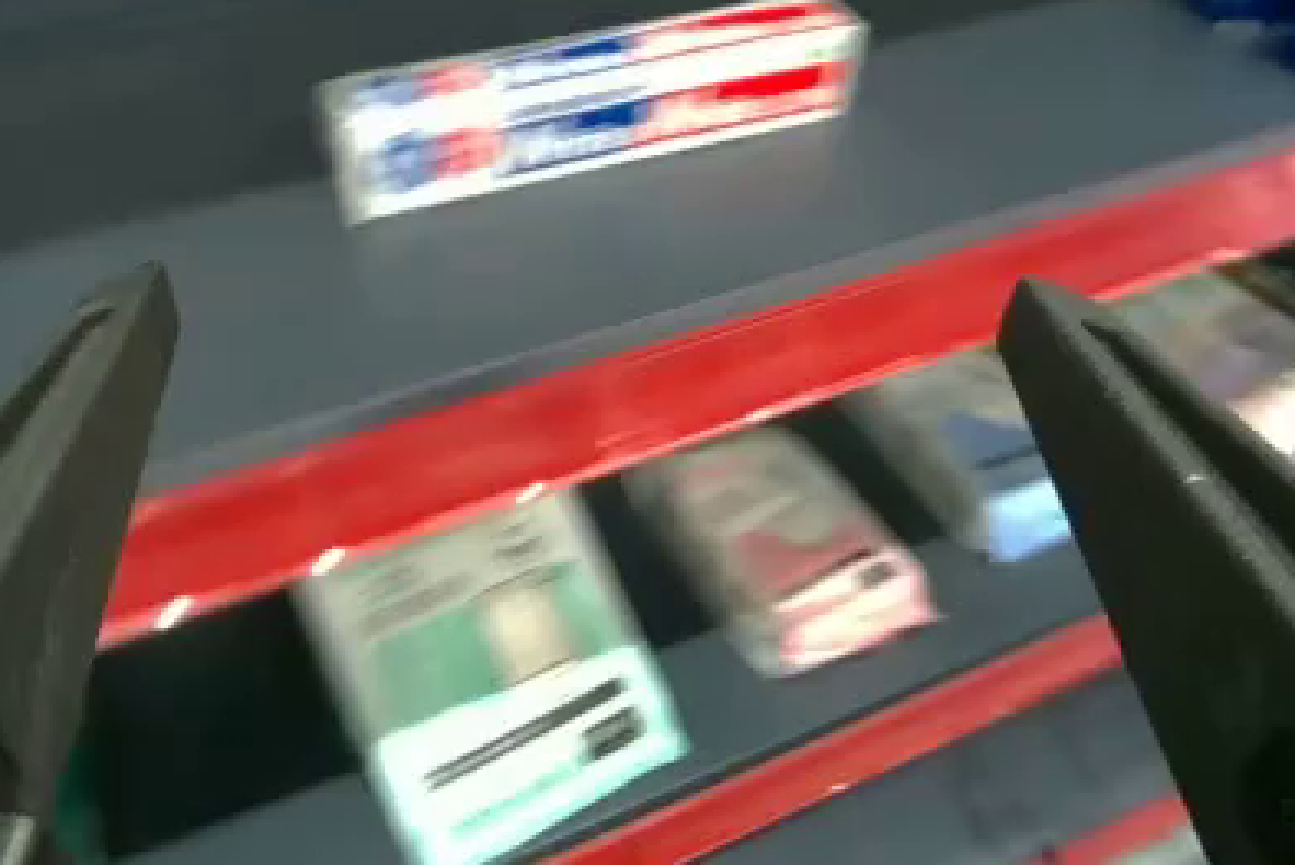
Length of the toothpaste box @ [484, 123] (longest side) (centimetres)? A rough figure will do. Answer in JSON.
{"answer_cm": 20}
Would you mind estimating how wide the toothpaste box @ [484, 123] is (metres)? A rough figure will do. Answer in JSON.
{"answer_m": 0.05}
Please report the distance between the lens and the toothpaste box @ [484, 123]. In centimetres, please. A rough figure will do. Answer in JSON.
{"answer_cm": 39}
